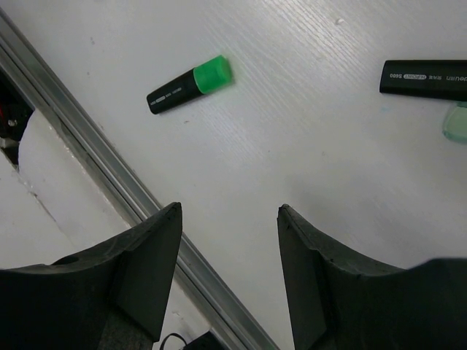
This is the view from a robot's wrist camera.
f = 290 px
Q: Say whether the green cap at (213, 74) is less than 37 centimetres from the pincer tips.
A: yes
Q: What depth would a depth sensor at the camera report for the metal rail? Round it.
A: 36 centimetres
